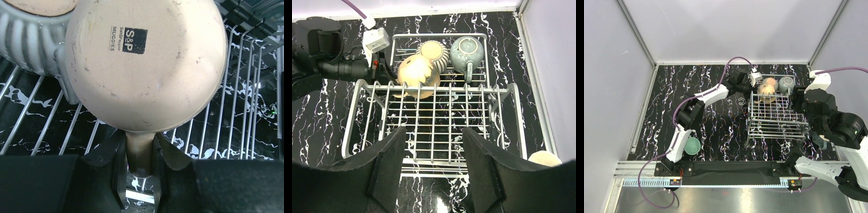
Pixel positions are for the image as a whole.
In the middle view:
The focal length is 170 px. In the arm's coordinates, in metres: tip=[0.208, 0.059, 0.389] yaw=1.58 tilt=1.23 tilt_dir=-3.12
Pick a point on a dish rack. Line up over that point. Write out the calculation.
Dish rack: pixel (434, 106)
Going straight down, the gripper lands at: (442, 160)
Error right in the picture ≈ -0.015 m
Error up in the picture ≈ 0.119 m
Picture right, in the arm's axes = (cos(yaw), sin(yaw)) = (cos(1.58), sin(1.58)) = (-0.009, 1.000)
Picture up, in the arm's axes = (-sin(yaw), cos(yaw)) = (-1.000, -0.009)
Move = error right × picture right + error up × picture up = -0.015 × (-0.009, 1.000) + 0.119 × (-1.000, -0.009) = (-0.119, -0.016) m
Goal = tip + move = (0.208, 0.059) + (-0.119, -0.016) = (0.089, 0.043) m
Distance to move = √((-0.119)² + (-0.016)²) = 0.120 m
Lined up already (within 0.02 m)? 0.120 ≥ 0.02, so no
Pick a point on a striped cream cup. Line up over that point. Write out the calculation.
Striped cream cup: pixel (433, 51)
Going straight down, the gripper lands at: (442, 160)
Error right in the picture ≈ -0.016 m
Error up in the picture ≈ 0.283 m
Picture right, in the arm's axes = (cos(yaw), sin(yaw)) = (cos(1.58), sin(1.58)) = (-0.009, 1.000)
Picture up, in the arm's axes = (-sin(yaw), cos(yaw)) = (-1.000, -0.009)
Move = error right × picture right + error up × picture up = -0.016 × (-0.009, 1.000) + 0.283 × (-1.000, -0.009) = (-0.283, -0.019) m
Goal = tip + move = (0.208, 0.059) + (-0.283, -0.019) = (-0.075, 0.040) m
Distance to move = √((-0.283)² + (-0.019)²) = 0.284 m
Lined up already (within 0.02 m)? 0.284 ≥ 0.02, so no
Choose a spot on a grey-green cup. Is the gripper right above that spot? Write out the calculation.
Grey-green cup: pixel (467, 48)
Going straight down, the gripper lands at: (442, 160)
Error right in the picture ≈ 0.078 m
Error up in the picture ≈ 0.282 m
Picture right, in the arm's axes = (cos(yaw), sin(yaw)) = (cos(1.58), sin(1.58)) = (-0.009, 1.000)
Picture up, in the arm's axes = (-sin(yaw), cos(yaw)) = (-1.000, -0.009)
Move = error right × picture right + error up × picture up = 0.078 × (-0.009, 1.000) + 0.282 × (-1.000, -0.009) = (-0.283, 0.075) m
Goal = tip + move = (0.208, 0.059) + (-0.283, 0.075) = (-0.075, 0.134) m
Distance to move = √((-0.283)² + 0.075²) = 0.293 m
Lined up (within 0.02 m)? 0.293 ≥ 0.02, so no
